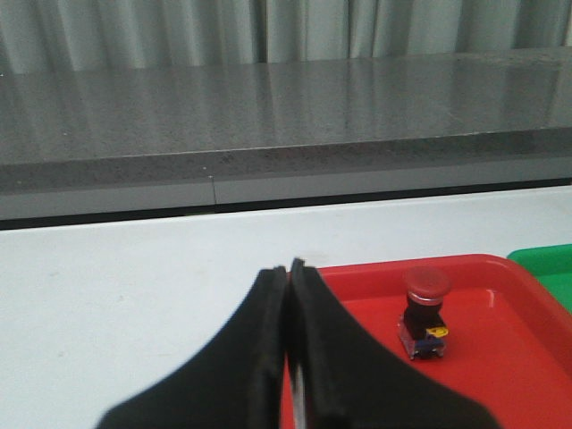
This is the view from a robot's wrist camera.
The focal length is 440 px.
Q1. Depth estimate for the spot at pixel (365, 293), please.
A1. 45.8 centimetres

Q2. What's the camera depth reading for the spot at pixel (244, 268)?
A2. 52.5 centimetres

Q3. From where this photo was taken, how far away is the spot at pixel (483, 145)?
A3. 63.0 centimetres

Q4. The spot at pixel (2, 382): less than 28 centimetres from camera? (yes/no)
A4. no

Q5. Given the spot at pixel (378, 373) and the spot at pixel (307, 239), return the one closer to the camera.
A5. the spot at pixel (378, 373)

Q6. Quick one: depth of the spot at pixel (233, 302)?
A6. 47.0 centimetres

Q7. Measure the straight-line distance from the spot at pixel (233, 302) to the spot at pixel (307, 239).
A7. 14.6 centimetres

